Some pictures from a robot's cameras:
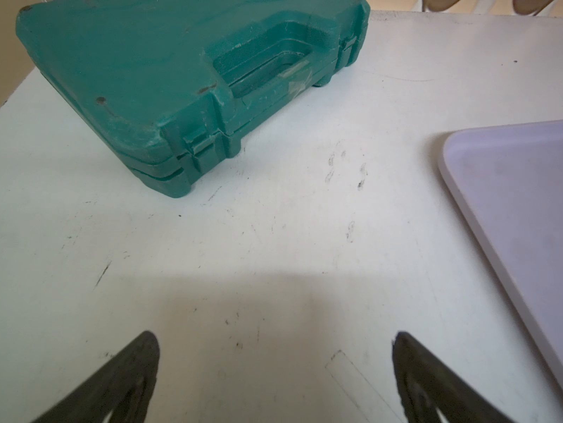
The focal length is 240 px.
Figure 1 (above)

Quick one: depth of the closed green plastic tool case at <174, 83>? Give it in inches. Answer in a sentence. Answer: The depth is 6 in.
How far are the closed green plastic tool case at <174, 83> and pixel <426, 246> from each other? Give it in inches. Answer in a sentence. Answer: They're about 7 in apart.
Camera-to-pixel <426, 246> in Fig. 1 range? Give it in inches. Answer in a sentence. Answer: I'd estimate 6 in.
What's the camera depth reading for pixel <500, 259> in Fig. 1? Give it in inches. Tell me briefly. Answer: Depth: 6 in.
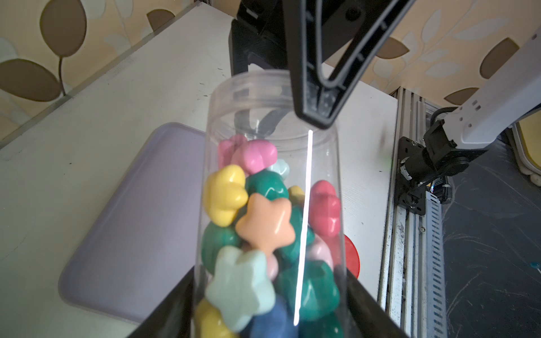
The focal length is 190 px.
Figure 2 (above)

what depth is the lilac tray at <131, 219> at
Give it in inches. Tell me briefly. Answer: Roughly 12 in.
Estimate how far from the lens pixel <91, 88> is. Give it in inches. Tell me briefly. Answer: Around 16 in.
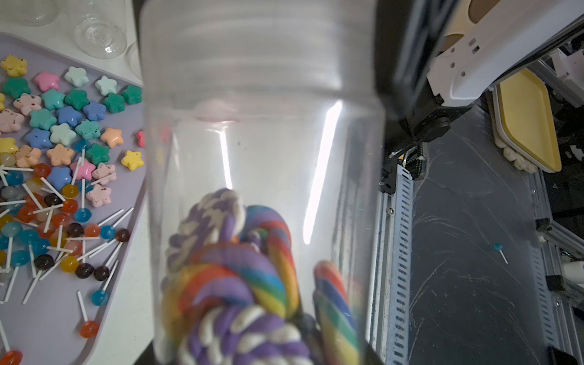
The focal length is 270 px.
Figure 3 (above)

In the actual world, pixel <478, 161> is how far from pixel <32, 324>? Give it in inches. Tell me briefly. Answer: Approximately 32 in.
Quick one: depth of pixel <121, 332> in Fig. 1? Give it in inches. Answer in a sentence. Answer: The camera is 5 in from pixel <121, 332> in Fig. 1.
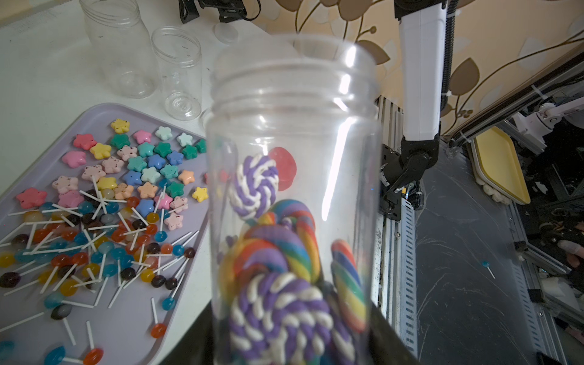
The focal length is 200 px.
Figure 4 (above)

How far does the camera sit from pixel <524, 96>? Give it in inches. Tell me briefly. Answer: Roughly 21 in.
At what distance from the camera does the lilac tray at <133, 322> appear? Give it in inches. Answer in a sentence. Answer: Its depth is about 9 in.
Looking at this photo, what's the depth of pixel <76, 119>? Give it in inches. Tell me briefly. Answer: Around 12 in.
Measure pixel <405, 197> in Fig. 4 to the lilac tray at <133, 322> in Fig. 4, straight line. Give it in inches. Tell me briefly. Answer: About 22 in, straight-line.
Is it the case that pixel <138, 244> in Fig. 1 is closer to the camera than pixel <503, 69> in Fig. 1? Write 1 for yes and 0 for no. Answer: 1
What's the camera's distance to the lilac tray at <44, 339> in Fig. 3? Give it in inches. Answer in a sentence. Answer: The depth is 8 in.
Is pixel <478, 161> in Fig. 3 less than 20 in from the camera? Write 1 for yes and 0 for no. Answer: 0
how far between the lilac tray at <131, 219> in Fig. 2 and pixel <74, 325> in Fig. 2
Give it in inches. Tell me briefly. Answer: 5 in
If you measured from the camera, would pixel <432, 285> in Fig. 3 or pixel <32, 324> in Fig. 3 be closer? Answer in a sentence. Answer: That would be pixel <32, 324> in Fig. 3.
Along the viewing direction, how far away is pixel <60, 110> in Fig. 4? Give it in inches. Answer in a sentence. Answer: It's about 12 in away.
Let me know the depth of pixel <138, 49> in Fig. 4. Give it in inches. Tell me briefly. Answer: 12 in or so.
